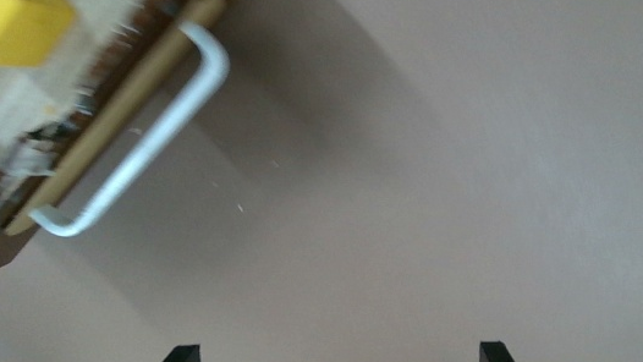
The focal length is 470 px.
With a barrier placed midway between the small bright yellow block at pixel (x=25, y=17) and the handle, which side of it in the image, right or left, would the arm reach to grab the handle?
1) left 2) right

2)

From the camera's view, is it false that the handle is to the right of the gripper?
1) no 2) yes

2)

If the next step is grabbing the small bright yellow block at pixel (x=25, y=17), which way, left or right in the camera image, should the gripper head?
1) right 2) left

2)

